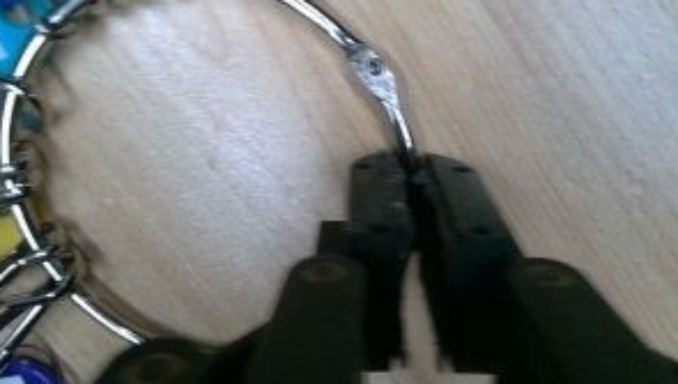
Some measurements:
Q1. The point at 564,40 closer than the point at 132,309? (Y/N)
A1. Y

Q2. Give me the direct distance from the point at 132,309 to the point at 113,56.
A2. 5.9 cm

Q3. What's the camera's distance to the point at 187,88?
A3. 10.5 cm

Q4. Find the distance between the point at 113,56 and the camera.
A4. 10.4 cm

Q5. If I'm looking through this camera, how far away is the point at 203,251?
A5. 11.6 cm

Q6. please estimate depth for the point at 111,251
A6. 11.8 cm

